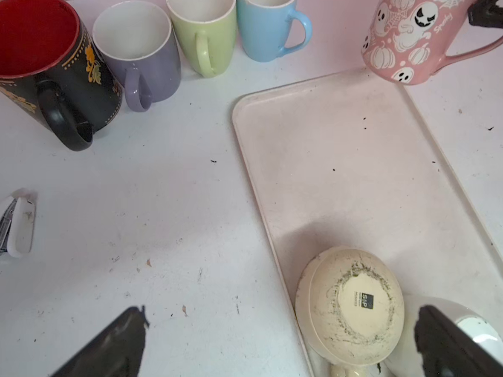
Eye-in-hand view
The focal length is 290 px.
If the screen darkens row by row starting at the bottom, which of the white mug at pixel <404, 361> or the cream mug at pixel <348, 295> goes dark first? the white mug
If you pan a magnifier upward starting at the photo's bottom edge, which of the white mug at pixel <404, 361> or the cream mug at pixel <348, 295> does it pass over first? the white mug
If this photo were mirrored left to right, would the part of the tray at pixel <353, 180> end up on the right half? no
